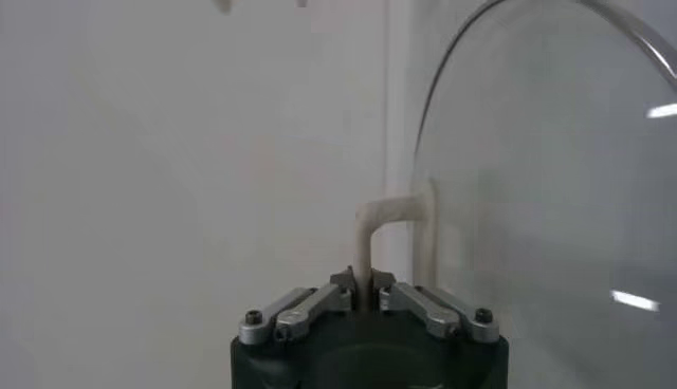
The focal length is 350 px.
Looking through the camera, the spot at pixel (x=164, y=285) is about 50.9 cm away.
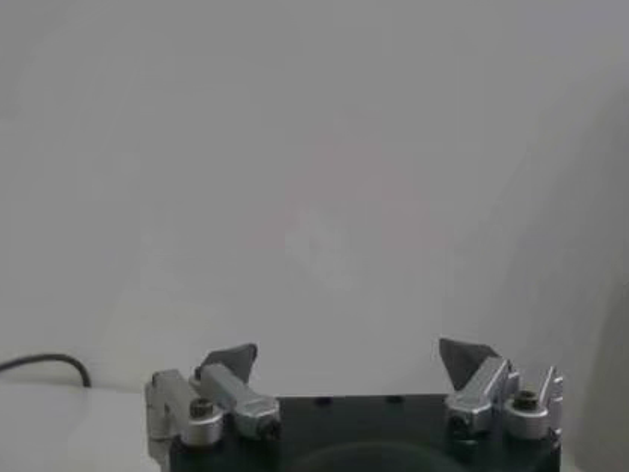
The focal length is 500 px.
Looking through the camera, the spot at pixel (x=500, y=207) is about 59.2 cm away.
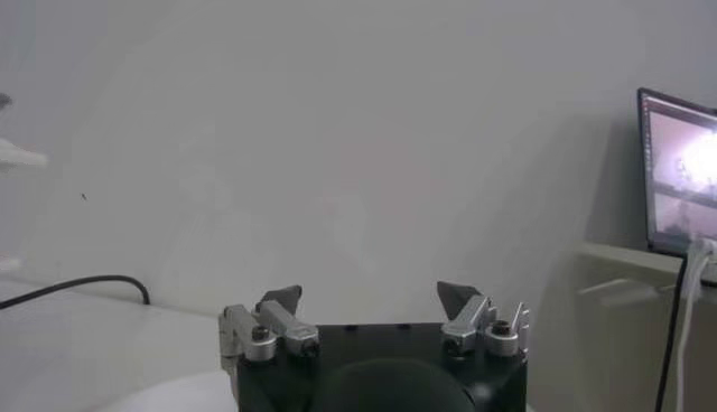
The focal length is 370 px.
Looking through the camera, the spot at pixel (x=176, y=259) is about 51.8 cm away.
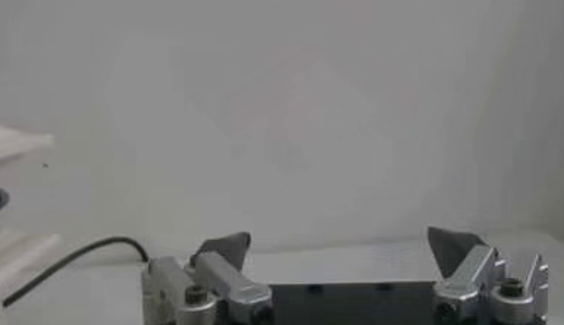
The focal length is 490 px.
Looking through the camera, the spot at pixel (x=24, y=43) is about 58.2 cm away.
